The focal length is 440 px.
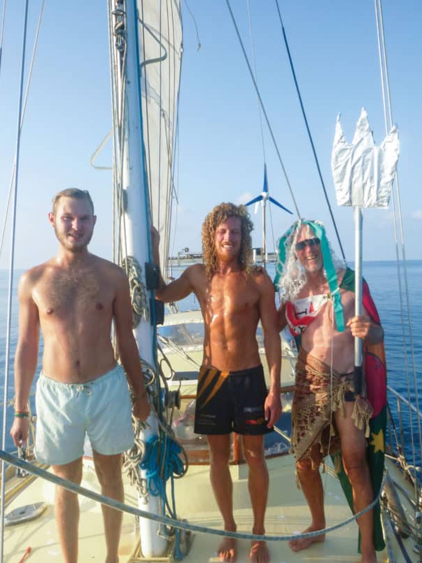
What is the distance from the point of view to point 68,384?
2.27m

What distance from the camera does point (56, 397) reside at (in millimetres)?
2263

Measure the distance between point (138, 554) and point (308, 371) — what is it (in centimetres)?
155

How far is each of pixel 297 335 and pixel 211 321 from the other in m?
0.56

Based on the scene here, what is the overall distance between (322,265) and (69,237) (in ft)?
4.86

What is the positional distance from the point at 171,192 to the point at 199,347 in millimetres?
1890

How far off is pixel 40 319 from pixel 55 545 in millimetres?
1716

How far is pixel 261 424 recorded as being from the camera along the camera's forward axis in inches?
106

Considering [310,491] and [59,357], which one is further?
[310,491]

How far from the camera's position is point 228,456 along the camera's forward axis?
280 centimetres

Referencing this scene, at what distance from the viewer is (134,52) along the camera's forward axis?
2489mm

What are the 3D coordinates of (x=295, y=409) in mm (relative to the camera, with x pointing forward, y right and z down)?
(2749, 540, 820)

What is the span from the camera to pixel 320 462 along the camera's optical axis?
9.34ft

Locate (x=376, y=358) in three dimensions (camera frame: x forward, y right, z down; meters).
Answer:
(2.65, 1.02, 0.48)

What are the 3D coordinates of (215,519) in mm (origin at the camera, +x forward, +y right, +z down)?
(3215, 37, 1783)

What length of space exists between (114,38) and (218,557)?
3.14 m

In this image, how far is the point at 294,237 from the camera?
2748mm

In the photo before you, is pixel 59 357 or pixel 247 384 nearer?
pixel 59 357

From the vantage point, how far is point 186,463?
9.21 ft

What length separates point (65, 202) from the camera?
227cm

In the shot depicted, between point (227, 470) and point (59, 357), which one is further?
point (227, 470)
